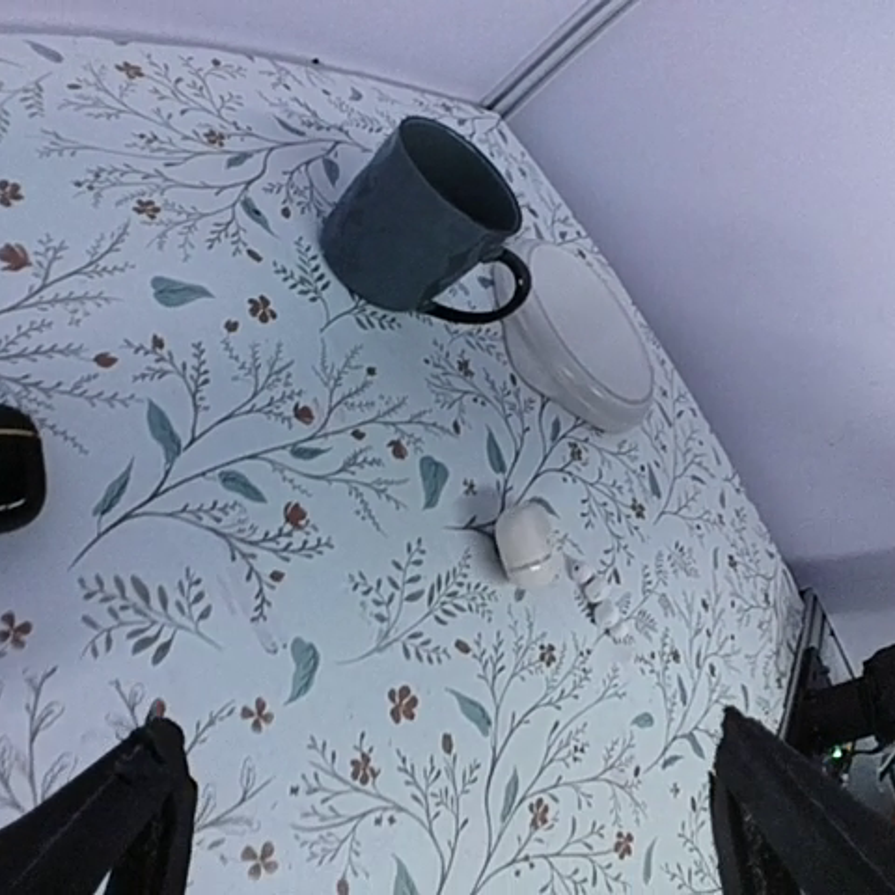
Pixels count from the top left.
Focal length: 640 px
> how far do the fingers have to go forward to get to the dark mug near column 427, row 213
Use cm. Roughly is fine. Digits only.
27
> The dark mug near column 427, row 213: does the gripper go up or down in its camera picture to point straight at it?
up
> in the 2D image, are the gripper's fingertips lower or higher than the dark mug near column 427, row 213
lower
